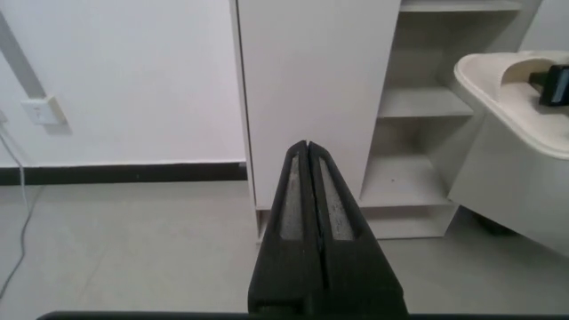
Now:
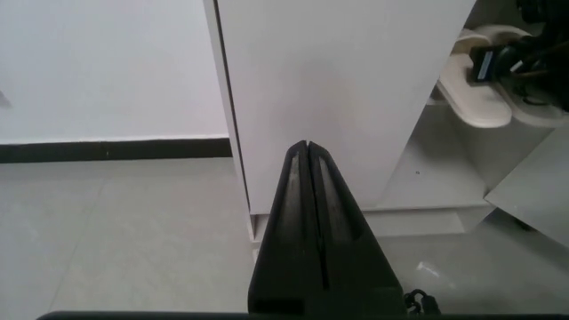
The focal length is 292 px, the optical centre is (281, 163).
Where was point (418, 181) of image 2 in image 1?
[392, 186]
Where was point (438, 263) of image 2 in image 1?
[418, 259]
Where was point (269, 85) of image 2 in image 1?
[275, 96]
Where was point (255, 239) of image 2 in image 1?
[259, 239]
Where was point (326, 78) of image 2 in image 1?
[311, 91]
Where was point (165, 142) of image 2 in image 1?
[187, 165]
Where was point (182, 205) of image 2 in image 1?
[199, 216]
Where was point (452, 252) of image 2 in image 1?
[429, 251]
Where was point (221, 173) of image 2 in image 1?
[232, 191]
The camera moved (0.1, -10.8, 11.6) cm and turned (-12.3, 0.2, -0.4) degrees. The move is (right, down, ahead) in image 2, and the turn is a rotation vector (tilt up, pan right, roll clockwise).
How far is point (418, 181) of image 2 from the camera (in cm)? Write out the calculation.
Match in image 1: (392, 186)
Lens distortion: small
Corrected for the turn = (392, 186) rotated by (12.3, -0.2, 0.4) degrees = (392, 124)
Disparity in y = 124 - 181 = -57 px
Pixels from centre = 124 - 163 = -39 px
Depth = (focal length * move down - pixels from centre * move ahead) / disparity = (292 * (-10.8) - (-39) * 11.6) / (-57) = (-3153.6 - (-452.4)) / (-57) = -2701.2 / (-57) = 47.4 cm
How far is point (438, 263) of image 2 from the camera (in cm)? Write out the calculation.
Match in image 1: (418, 259)
Lens distortion: small
Corrected for the turn = (418, 259) rotated by (12.3, -0.2, 0.4) degrees = (410, 194)
Disparity in y = 194 - 263 = -69 px
Pixels from centre = 194 - 163 = 31 px
Depth = (focal length * move down - pixels from centre * move ahead) / disparity = (292 * (-10.8) - 31 * 11.6) / (-69) = (-3153.6 - 359.6) / (-69) = -3513.2 / (-69) = 50.9 cm
